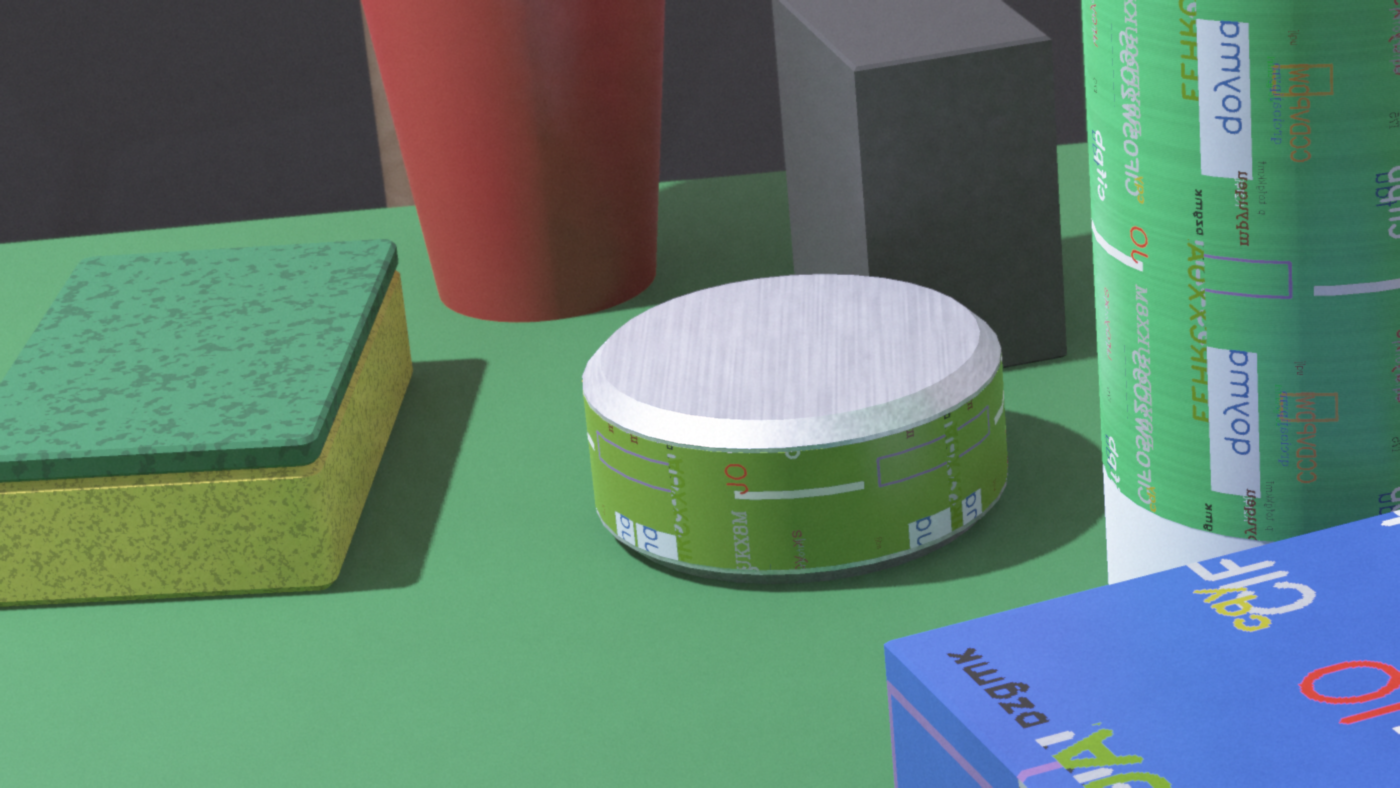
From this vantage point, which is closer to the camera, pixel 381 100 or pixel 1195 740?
pixel 1195 740

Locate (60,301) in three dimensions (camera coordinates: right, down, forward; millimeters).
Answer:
(-141, -20, 746)

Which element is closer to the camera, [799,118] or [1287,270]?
[1287,270]

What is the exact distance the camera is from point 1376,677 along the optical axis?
1.642 feet

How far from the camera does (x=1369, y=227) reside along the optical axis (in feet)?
1.785

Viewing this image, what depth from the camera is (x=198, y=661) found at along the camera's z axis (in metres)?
0.652

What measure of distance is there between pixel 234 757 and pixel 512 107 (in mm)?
211

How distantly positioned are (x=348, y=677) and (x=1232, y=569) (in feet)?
0.607

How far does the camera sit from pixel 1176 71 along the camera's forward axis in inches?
21.44

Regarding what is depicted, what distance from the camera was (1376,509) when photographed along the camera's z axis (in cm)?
56.4

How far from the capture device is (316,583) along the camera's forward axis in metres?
0.674

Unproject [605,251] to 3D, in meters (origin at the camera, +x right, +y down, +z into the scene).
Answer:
(-0.022, -0.034, 0.799)

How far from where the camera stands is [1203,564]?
21.25 inches

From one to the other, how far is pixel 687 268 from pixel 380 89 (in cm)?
188.3

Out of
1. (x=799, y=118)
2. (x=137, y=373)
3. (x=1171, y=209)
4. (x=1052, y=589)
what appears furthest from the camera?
(x=799, y=118)

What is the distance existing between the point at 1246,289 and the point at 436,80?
10.82 inches

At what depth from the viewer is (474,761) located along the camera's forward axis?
60.6 centimetres
